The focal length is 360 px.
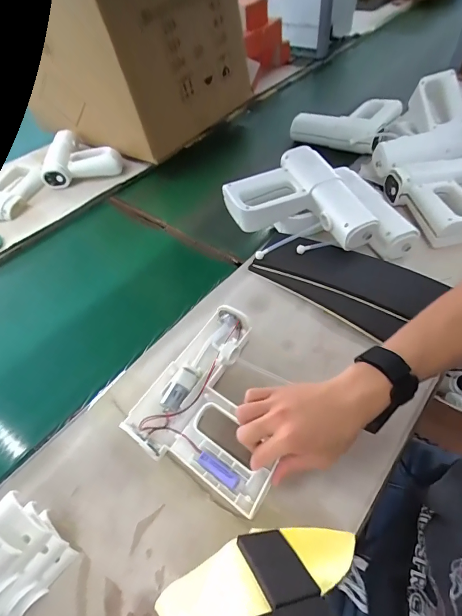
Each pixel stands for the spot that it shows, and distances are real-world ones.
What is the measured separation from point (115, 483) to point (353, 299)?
0.40m

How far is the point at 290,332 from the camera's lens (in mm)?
528

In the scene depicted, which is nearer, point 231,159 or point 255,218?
point 255,218

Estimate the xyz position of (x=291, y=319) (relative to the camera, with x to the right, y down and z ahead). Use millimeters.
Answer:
(92, 18, 542)

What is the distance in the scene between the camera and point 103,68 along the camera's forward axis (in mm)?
705

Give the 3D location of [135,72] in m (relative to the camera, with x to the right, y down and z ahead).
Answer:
(-0.185, -0.453, 0.685)

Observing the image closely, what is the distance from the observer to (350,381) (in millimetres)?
360

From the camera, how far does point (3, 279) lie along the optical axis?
699 millimetres

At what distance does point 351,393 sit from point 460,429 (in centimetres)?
66.3

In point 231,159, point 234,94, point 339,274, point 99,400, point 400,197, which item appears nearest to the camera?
point 99,400

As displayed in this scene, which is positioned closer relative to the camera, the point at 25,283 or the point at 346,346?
the point at 346,346

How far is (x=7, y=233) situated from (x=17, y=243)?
3.7 centimetres

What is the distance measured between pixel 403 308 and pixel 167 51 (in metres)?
0.68

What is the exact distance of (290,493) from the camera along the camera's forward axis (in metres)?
0.39

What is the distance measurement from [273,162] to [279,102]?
7.27 inches

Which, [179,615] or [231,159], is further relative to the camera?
[231,159]

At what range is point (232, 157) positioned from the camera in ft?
3.27

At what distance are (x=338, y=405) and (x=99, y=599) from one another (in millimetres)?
303

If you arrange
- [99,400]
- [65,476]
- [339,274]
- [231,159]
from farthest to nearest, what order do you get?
[231,159], [339,274], [99,400], [65,476]

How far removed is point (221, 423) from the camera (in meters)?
0.44

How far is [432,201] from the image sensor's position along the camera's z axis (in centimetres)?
64.9

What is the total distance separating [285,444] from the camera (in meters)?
0.34

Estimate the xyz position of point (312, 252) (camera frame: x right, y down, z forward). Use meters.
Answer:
(0.136, -0.092, 0.594)
